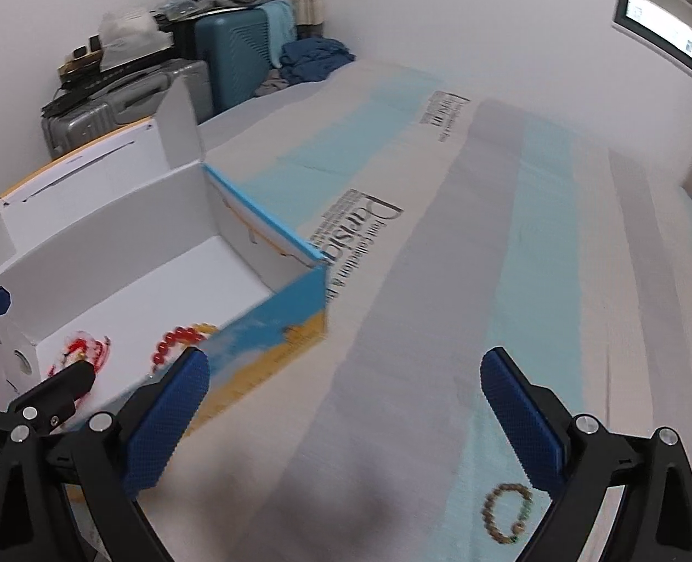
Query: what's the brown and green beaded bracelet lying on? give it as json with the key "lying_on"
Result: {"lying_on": "striped sheet"}
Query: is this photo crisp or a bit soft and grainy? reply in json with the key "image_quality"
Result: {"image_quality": "a bit soft and grainy"}
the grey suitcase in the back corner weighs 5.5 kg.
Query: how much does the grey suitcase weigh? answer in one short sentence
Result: the grey suitcase weighs 5.5 kg.
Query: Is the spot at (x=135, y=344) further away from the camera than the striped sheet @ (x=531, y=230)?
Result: nope
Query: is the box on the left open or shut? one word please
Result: open
